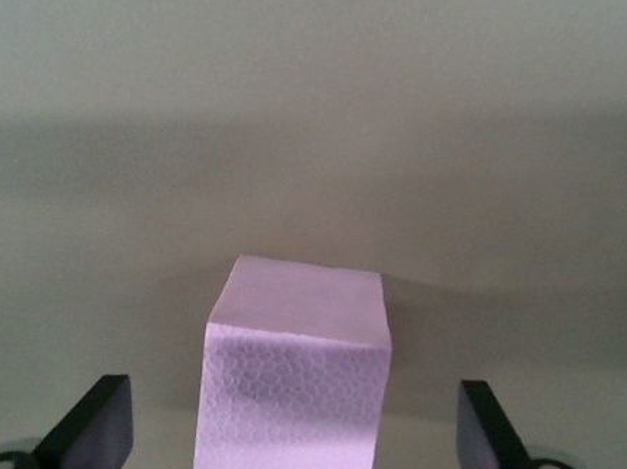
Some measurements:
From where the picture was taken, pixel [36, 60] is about 20.4 cm away.
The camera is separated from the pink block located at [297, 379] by 16.9 cm.
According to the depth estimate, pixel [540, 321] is 23.1 cm from the camera.
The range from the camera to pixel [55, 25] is 19.8 cm.
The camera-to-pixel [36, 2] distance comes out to 19.6 cm.
